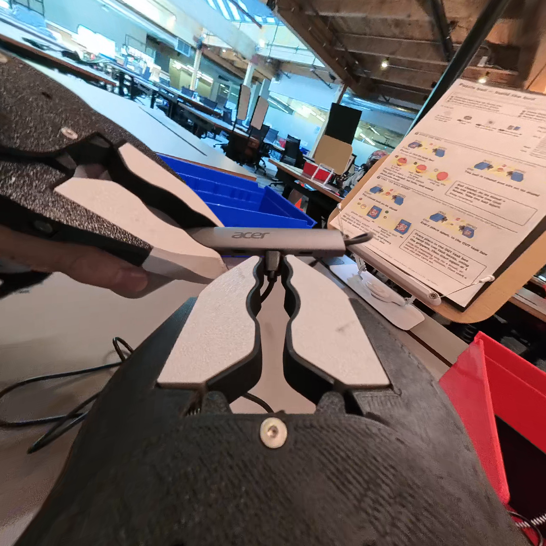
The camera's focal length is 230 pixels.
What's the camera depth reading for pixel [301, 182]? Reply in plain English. The depth is 104.1 inches.
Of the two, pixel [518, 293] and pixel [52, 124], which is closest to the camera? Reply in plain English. Pixel [52, 124], I think.
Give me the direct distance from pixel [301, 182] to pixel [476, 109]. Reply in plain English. They're about 89.8 inches apart.
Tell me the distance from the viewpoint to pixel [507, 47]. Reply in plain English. Maybe 142.9 inches.
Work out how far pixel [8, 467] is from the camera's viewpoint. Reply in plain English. I'd estimate 5.3 inches.
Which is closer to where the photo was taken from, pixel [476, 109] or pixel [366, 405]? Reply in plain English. The nearer one is pixel [366, 405].
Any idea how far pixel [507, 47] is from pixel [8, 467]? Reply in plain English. I'd say 251.5 inches.
